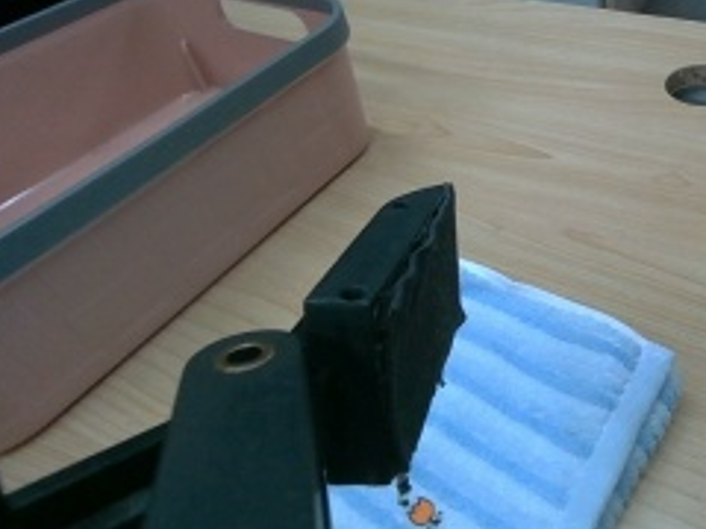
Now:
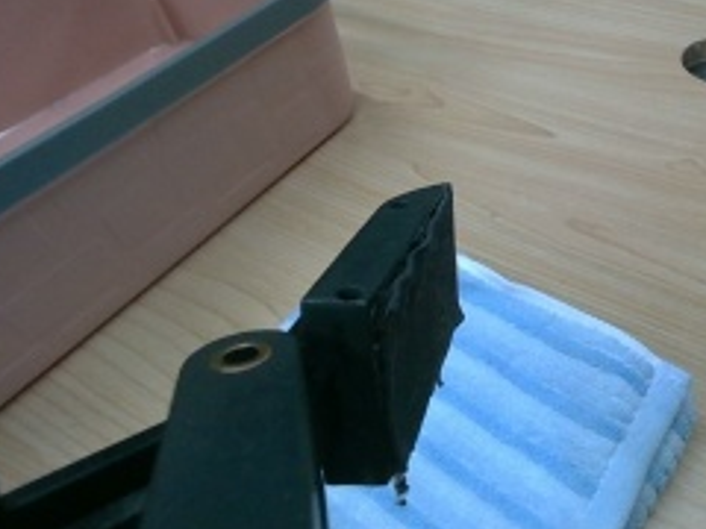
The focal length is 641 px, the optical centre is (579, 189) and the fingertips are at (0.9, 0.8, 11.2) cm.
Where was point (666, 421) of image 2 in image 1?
[652, 392]
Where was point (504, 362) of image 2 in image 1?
[510, 351]
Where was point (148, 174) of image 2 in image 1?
[192, 200]
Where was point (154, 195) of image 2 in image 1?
[197, 219]
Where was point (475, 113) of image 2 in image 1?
[478, 140]
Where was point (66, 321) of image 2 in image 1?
[121, 332]
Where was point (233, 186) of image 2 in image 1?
[264, 211]
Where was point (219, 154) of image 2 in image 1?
[251, 182]
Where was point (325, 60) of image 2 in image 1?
[342, 98]
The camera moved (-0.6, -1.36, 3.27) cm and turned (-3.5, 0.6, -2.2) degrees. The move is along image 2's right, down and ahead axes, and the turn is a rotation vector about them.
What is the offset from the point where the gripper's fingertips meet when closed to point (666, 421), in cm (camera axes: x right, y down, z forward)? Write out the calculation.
Same point in image 1: (652, 392)
Lens distortion: small
Without the rotation = (652, 392) rotated by (3.5, -0.6, 2.2) degrees = (637, 352)
Parallax in y = 352 − 421 = -69 px
Pixels from centre = 352 − 189 = 163 px
Depth = (focal length × move down − pixels from centre × move ahead) / parallax = (641 × (-1.36) − 163 × 3.27) / (-69) = (-871.76 − 533.01) / (-69) = -1404.77 / (-69) = 20.4 cm
Right of the camera = (x − centre x) × depth / focal length = (666 − 579) × 20.4 / 641 = 2.8 cm
Down from the camera = (y − centre y) × depth / focal length = (421 − 189) × 20.4 / 641 = 7.4 cm
From the fingertips = (right, down, depth) − fingertips = (2.8, 7.4, 20.4) − (0.9, 0.8, 11.2) = (1.9, 6.6, 9.2) cm
Would the fingertips close on that exact spot? no
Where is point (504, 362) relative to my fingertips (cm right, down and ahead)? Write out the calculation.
Same point in image 1: (510, 351)
Lens distortion: small
Without the rotation = (510, 351) rotated by (3.5, -0.6, 2.2) degrees = (499, 307)
Parallax in y = 307 − 362 = -55 px
Pixels from centre = 307 − 189 = 118 px
Depth = (focal length × move down − pixels from centre × move ahead) / parallax = (641 × (-1.36) − 118 × 3.27) / (-55) = (-871.76 − 385.86) / (-55) = -1257.62 / (-55) = 22.9 cm
Right of the camera = (x − centre x) × depth / focal length = (504 − 579) × 22.9 / 641 = -2.7 cm
Down from the camera = (y − centre y) × depth / focal length = (362 − 189) × 22.9 / 641 = 6.2 cm
From the fingertips = (right, down, depth) − fingertips = (-2.7, 6.2, 22.9) − (0.9, 0.8, 11.2) = (-3.6, 5.4, 11.7) cm
Would the fingertips close on that exact spot? no
